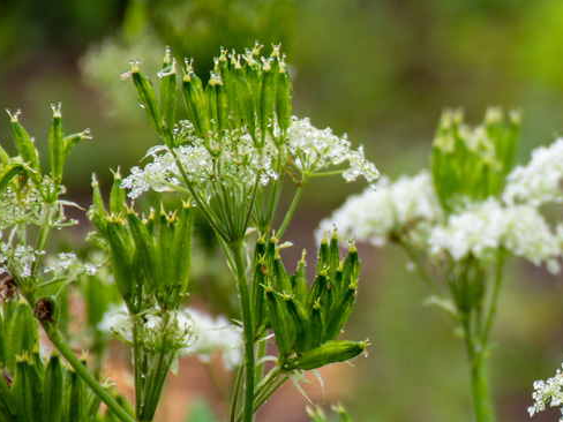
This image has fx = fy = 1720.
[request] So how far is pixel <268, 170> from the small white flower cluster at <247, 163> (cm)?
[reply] Approx. 0.5 centimeters
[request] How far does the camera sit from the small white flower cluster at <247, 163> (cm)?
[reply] Approx. 41.8 centimeters
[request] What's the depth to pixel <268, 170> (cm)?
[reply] Approx. 42.0 centimeters
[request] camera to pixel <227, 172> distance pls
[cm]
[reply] Approx. 41.9 centimeters
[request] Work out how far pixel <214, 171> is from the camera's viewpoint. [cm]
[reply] Approx. 42.0 centimeters
